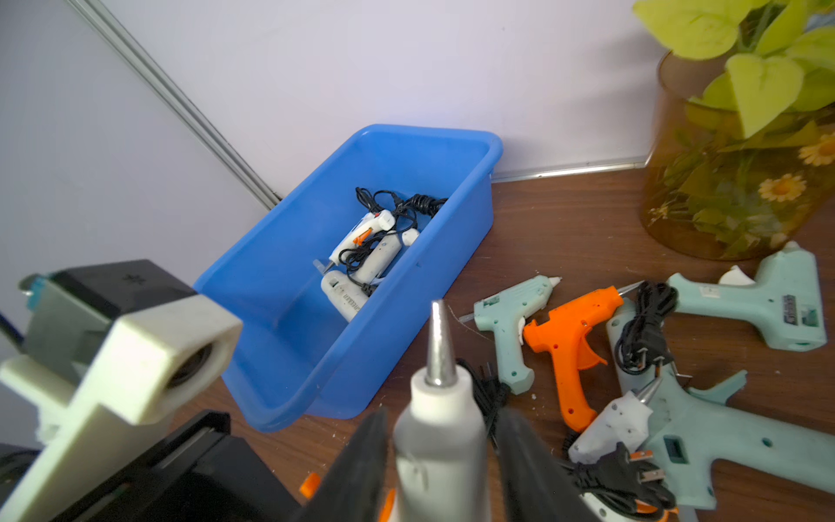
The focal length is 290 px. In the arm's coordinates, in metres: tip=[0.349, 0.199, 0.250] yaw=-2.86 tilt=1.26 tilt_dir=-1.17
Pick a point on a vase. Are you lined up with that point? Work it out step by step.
Vase: pixel (723, 194)
Where the gripper would land if lowered vertically: (447, 431)
Gap right in the picture ≈ 0.228 m
Gap up in the picture ≈ 0.202 m
Picture right, in the arm's axes = (cos(yaw), sin(yaw)) = (cos(-2.86), sin(-2.86)) = (-0.961, -0.278)
Picture up, in the arm's axes = (-sin(yaw), cos(yaw)) = (0.278, -0.961)
Move = gap right * picture right + gap up * picture up = 0.228 * (-0.961, -0.278) + 0.202 * (0.278, -0.961) = (-0.163, -0.258) m
Target = tip + move = (0.349, 0.199) + (-0.163, -0.258) = (0.186, -0.059) m
Distance to move = sqrt((-0.163)^2 + (-0.258)^2) = 0.305 m
Lined up (within 0.02 m)? 0.305 >= 0.02, so no
